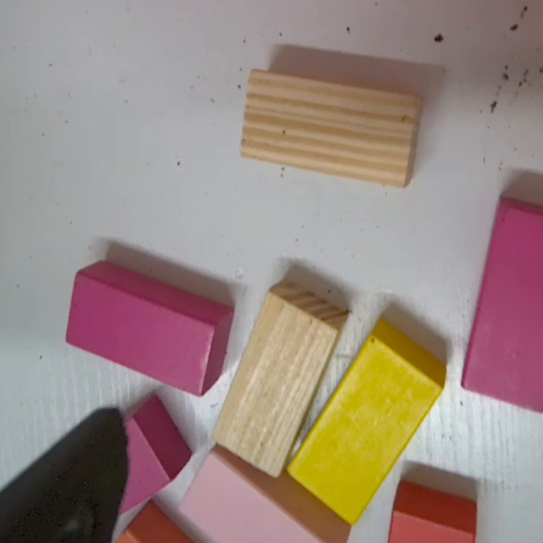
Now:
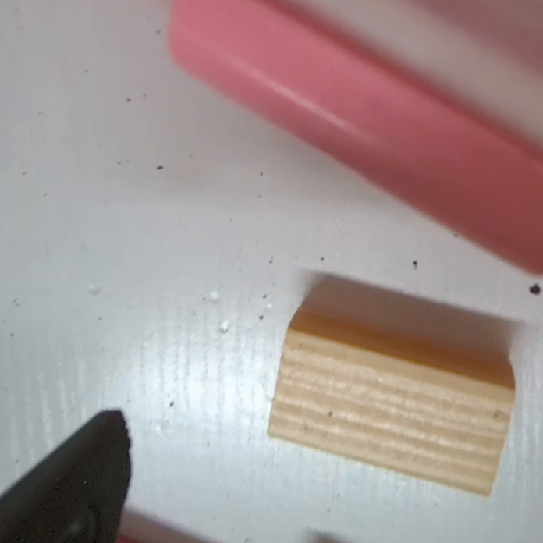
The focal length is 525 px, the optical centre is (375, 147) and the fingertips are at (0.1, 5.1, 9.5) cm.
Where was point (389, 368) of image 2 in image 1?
[323, 91]
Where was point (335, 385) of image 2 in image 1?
[285, 109]
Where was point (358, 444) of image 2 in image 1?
[305, 154]
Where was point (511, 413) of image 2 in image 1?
[421, 129]
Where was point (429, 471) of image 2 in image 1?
[360, 171]
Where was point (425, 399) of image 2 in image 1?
[351, 112]
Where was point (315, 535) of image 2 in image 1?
[287, 263]
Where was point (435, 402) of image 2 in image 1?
[358, 113]
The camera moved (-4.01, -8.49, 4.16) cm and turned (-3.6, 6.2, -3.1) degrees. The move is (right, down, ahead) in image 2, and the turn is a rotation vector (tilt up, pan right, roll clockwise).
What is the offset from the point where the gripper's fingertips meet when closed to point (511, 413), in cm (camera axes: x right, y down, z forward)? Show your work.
Same point in image 1: (421, 129)
Lens distortion: small
Without the rotation = (421, 129) rotated by (3.6, -6.2, 3.1) degrees = (366, 97)
Shift in y = 97 - 413 = -316 px
Pixels from centre = 97 - 147 = -50 px
Depth = (focal length · move down - pixels from centre · move ahead) / shift = (525 · (-8.49) - (-50) · 4.16) / (-316) = (-4457.25 - (-208)) / (-316) = -4249.25 / (-316) = 13.4 cm
Right of the camera ≈ 3.5 cm
Down from the camera ≈ 6.3 cm
Offset = (right, down, depth) - fingertips = (3.5, 6.3, 13.4) - (0.1, 5.1, 9.5) = (3.4, 1.2, 3.9) cm
Between the fingers? no
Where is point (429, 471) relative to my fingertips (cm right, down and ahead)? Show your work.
Same point in image 1: (360, 171)
Lens distortion: small
Without the rotation = (360, 171) rotated by (3.6, -6.2, 3.1) degrees = (302, 136)
Shift in y = 136 - 471 = -335 px
Pixels from centre = 136 - 147 = -11 px
Depth = (focal length · move down - pixels from centre · move ahead) / shift = (525 · (-8.49) - (-11) · 4.16) / (-335) = (-4457.25 - (-45.76)) / (-335) = -4411.49 / (-335) = 13.2 cm
Right of the camera ≈ 1.4 cm
Down from the camera ≈ 7.6 cm
Offset = (right, down, depth) - fingertips = (1.4, 7.6, 13.2) - (0.1, 5.1, 9.5) = (1.3, 2.5, 3.7) cm
Between the fingers? no
